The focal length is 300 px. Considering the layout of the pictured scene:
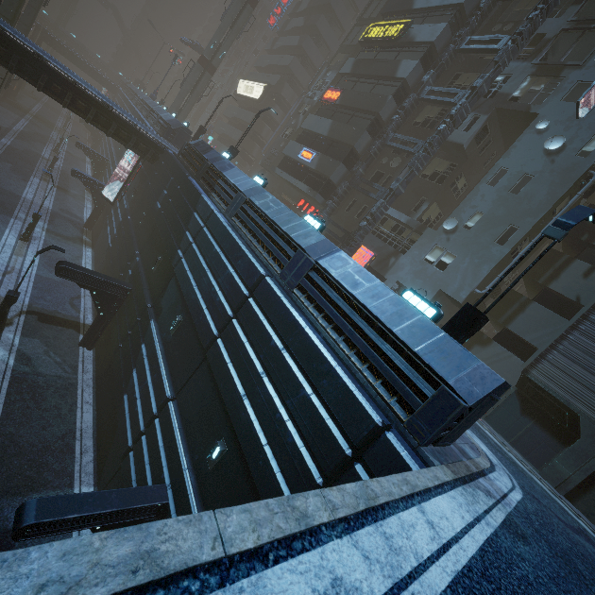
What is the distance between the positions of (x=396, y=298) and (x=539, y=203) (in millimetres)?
15287

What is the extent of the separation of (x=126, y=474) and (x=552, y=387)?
1770 centimetres

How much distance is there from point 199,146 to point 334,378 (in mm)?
19550

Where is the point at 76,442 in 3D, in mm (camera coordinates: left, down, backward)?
(10075, 6621, -13807)

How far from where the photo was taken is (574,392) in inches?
492

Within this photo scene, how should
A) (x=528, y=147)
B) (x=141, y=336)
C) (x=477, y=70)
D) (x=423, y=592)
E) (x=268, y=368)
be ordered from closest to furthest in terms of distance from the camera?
1. (x=423, y=592)
2. (x=268, y=368)
3. (x=141, y=336)
4. (x=528, y=147)
5. (x=477, y=70)

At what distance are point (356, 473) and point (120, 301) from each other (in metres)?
16.6

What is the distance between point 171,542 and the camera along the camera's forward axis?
174 centimetres

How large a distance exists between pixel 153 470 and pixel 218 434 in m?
3.29

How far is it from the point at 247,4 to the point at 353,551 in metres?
50.9

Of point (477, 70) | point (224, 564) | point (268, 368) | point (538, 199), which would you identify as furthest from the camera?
point (477, 70)

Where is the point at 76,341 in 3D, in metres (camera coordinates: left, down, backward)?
(13.47, 2.67, -18.36)

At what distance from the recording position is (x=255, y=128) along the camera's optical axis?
43.9 meters

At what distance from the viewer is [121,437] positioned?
12.6 metres

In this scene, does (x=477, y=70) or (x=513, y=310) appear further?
(x=477, y=70)

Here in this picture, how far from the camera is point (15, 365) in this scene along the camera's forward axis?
1476 cm

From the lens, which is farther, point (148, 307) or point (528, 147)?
point (528, 147)

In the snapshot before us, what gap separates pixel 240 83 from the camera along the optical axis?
48698mm

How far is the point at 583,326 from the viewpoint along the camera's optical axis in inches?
512

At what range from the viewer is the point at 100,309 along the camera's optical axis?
1753cm

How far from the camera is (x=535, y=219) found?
16835 millimetres

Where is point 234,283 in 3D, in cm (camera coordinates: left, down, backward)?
(229, -50, -1103)

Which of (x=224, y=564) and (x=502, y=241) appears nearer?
(x=224, y=564)
